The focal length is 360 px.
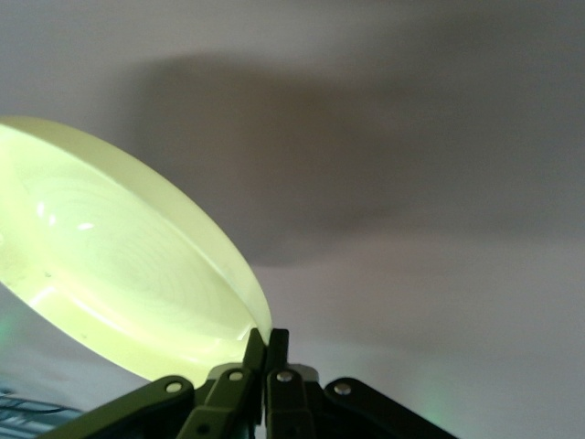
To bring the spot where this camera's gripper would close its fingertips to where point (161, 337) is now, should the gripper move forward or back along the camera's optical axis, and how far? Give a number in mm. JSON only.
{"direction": "forward", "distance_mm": 42}

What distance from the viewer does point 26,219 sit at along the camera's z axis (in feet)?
0.565

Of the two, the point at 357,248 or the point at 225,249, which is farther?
the point at 357,248

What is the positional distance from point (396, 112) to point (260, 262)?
0.187 meters

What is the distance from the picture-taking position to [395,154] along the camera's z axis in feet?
0.757

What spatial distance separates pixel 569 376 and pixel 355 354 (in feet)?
0.695

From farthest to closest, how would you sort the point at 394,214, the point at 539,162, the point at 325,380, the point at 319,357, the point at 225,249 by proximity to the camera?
1. the point at 325,380
2. the point at 319,357
3. the point at 394,214
4. the point at 539,162
5. the point at 225,249

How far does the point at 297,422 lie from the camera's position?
8.9cm

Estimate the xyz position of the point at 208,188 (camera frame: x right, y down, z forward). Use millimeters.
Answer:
(-70, -26, 288)

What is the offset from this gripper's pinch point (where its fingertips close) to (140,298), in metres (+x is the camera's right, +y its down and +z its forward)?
(-0.074, -0.017, 0.030)

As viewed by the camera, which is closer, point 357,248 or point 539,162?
point 539,162

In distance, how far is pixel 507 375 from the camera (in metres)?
0.371

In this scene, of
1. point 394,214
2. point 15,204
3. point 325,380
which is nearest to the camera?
point 15,204

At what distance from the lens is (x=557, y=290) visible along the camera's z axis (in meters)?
0.278

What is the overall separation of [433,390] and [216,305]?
0.363m

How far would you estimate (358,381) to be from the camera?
0.113 metres

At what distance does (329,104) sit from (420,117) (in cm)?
5.5

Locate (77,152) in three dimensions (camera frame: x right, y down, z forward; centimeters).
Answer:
(-6.9, -2.2, 11.1)

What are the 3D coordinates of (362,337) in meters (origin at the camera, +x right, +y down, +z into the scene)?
(0.073, 0.126, 0.382)

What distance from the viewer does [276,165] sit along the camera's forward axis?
0.846 feet

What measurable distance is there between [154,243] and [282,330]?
2.75 inches

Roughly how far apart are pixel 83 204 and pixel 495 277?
290 millimetres

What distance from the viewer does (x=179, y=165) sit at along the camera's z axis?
0.914 ft

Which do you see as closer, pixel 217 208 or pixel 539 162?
pixel 539 162

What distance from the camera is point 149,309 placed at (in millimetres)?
197

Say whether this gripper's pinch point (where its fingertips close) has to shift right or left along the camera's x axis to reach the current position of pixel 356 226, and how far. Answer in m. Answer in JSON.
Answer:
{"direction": "right", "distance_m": 0.059}

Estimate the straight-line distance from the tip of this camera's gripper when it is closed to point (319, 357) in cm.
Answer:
29.1
